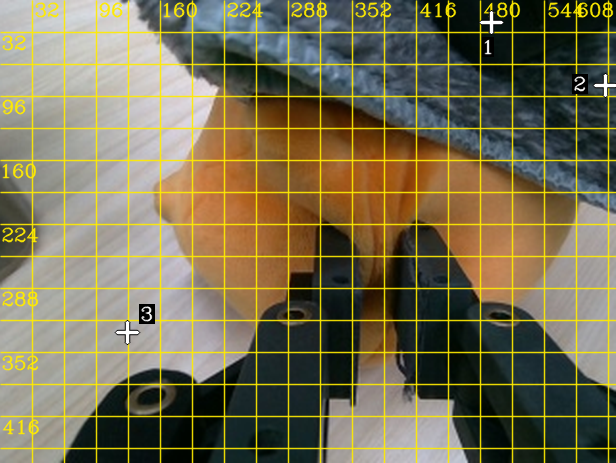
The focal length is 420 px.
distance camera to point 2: 8.2 centimeters.
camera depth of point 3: 17.7 centimeters.
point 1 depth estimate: 7.5 centimeters.
